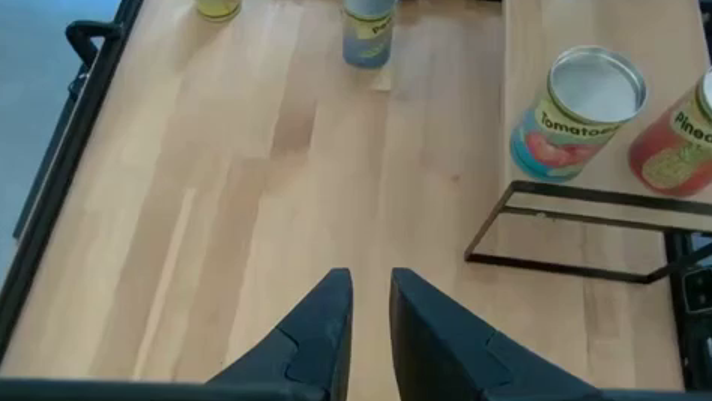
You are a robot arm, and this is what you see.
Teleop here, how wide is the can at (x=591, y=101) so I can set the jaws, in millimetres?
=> Just about 61 mm.
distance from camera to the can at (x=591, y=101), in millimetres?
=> About 349 mm.
